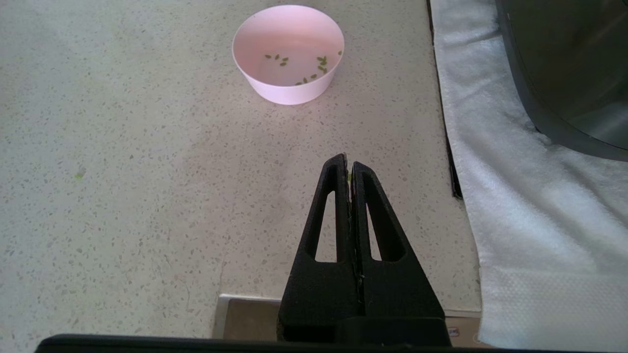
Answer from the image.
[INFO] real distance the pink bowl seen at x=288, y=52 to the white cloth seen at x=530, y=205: 12.3 in
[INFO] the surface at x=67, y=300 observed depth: 11.0 in
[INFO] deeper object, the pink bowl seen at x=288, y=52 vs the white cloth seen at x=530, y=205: the pink bowl
